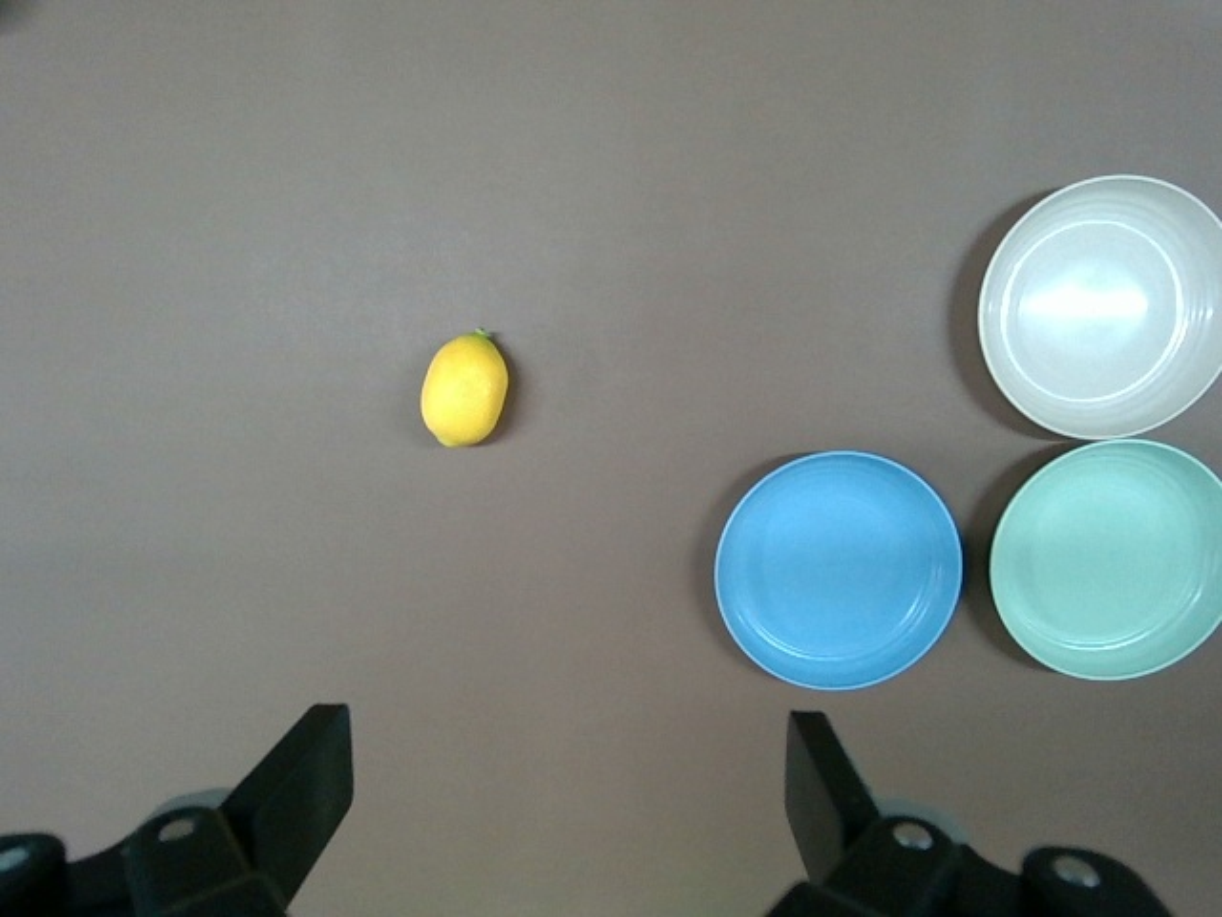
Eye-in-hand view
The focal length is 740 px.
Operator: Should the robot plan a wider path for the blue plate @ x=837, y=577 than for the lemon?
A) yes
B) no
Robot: A) yes
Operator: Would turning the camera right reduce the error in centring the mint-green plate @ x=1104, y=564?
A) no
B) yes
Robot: B) yes
